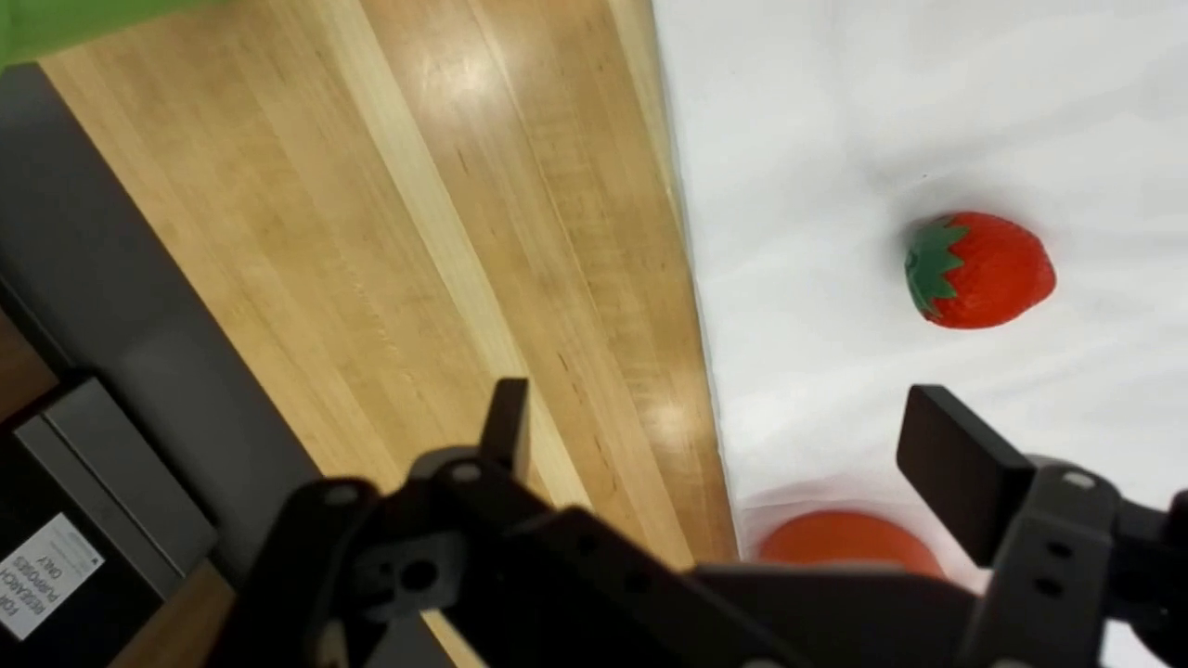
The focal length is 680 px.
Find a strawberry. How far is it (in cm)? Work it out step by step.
Position in the image: (982, 271)
Edge pixels: (964, 211), (993, 326)
Size in the image = √((993 − 964)² + (326 − 211)²) = 119 px
Actual size ≈ 4.4 cm
Depth = focal length × actual size / size in the image = 680 × 4.4 / 119 = 25.1 cm
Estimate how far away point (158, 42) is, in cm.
33.2
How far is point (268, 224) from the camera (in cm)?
38.0
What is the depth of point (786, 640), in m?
0.077
